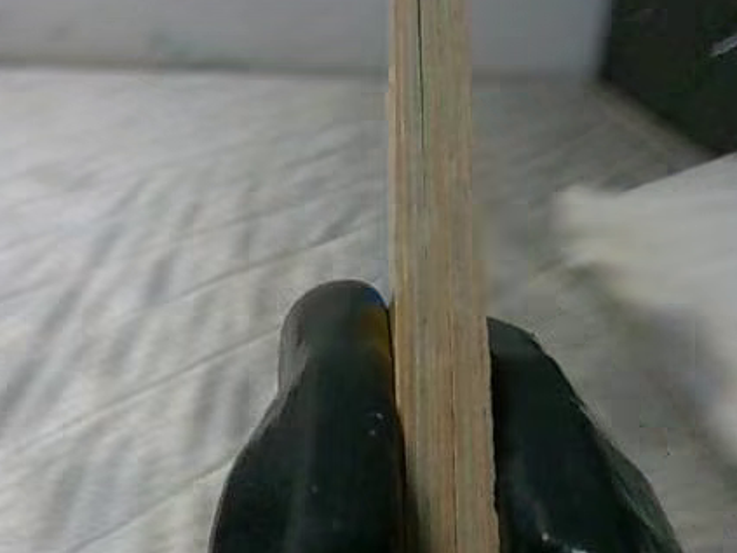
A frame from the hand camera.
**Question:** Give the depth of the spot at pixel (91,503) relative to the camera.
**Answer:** ~43.5 cm

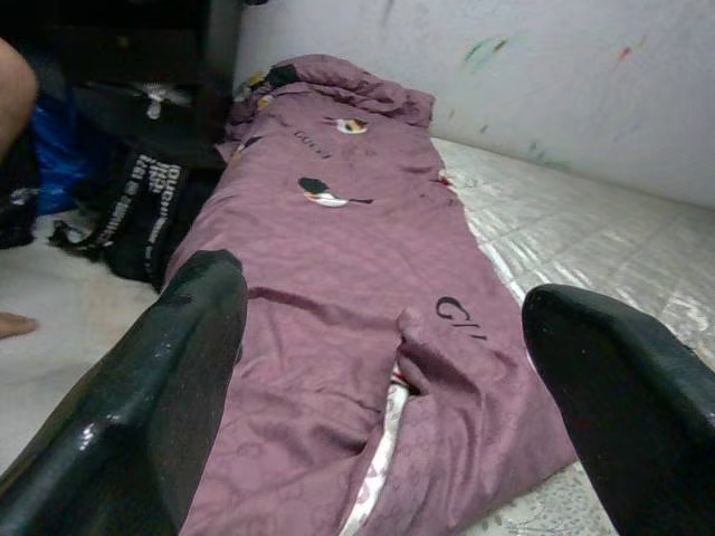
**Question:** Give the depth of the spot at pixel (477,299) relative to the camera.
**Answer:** ~58.7 cm

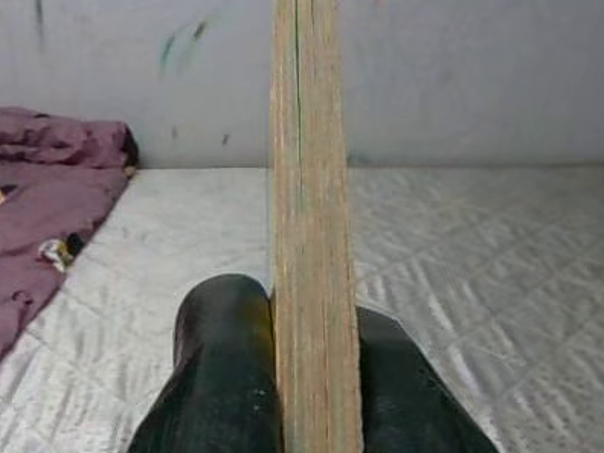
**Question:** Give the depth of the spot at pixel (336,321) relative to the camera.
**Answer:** ~7.0 cm

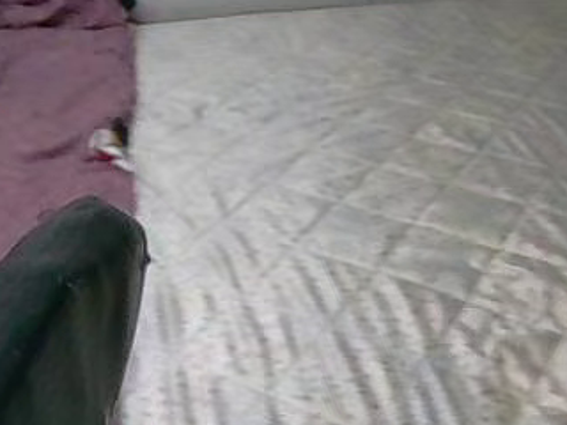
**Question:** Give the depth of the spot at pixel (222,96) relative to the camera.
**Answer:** ~110.1 cm

